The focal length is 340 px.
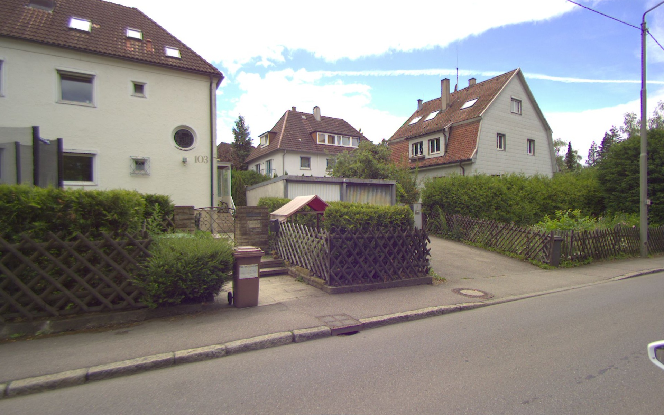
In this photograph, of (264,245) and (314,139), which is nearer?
(264,245)

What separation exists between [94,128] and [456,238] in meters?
14.7

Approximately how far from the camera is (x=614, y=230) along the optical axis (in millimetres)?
12043

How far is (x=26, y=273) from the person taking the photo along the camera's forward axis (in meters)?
4.44

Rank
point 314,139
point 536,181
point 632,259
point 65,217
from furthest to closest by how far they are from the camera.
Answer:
point 314,139, point 536,181, point 632,259, point 65,217

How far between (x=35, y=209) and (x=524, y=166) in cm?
3001

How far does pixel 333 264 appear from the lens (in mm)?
6449

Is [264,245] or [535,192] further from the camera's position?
[535,192]

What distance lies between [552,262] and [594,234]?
2.18m

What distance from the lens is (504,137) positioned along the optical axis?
2569 cm

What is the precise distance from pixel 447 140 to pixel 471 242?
14.2 m

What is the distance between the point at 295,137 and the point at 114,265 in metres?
30.5

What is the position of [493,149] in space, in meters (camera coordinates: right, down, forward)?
(11.67, -4.27, 24.97)

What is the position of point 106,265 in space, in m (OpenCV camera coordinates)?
(-3.21, 0.76, 4.80)

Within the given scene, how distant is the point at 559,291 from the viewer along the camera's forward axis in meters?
7.15

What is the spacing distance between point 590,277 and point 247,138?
39.6 m

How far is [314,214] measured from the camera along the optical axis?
411 inches

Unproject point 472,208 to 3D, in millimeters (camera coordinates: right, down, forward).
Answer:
(5865, -61, 14514)

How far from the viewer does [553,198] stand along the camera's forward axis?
17.4m

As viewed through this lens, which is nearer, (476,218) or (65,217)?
(65,217)

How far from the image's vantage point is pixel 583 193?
18.8 meters

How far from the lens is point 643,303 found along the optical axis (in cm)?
611

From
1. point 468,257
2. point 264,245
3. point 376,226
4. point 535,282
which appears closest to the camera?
point 376,226
